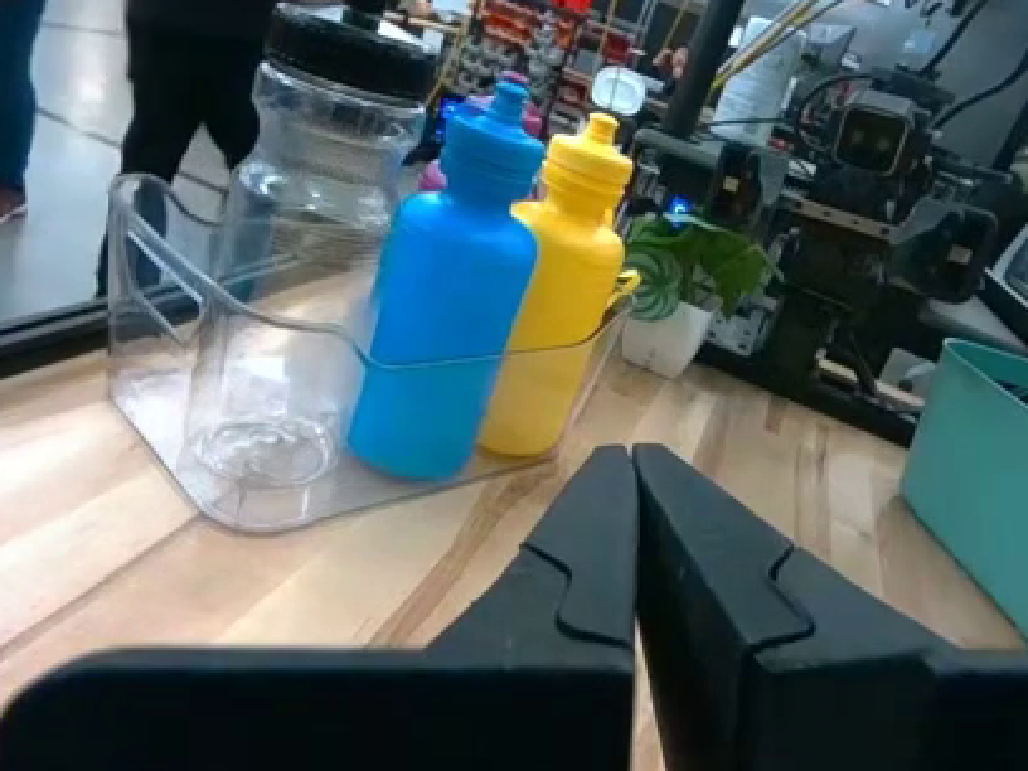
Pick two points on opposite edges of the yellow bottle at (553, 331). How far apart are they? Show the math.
True size: about 18.3 cm
Edge pixels: (536, 451), (584, 130)
Size in pixels = sqrt((584 - 536)^2 + (451 - 130)^2) = 325 px
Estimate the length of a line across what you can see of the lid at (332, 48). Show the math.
True size: about 6.3 cm
Edge pixels: (270, 30), (432, 79)
Size in pixels = sqrt((432 - 270)^2 + (79 - 30)^2) = 169 px
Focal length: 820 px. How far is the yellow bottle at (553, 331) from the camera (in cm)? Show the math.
Depth = focal length * true size / size in pixels = 820 * 18.3 / 325 = 46.2 cm
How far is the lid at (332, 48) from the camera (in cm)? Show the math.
Depth = focal length * true size / size in pixels = 820 * 6.3 / 169 = 30.6 cm
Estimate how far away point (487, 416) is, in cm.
45.4
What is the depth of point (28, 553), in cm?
29.8
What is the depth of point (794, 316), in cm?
72.9
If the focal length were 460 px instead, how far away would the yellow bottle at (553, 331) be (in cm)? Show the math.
Depth = focal length * true size / size in pixels = 460 * 18.3 / 325 = 25.9 cm
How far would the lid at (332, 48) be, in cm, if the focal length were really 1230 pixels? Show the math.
Depth = focal length * true size / size in pixels = 1230 * 6.3 / 169 = 45.9 cm
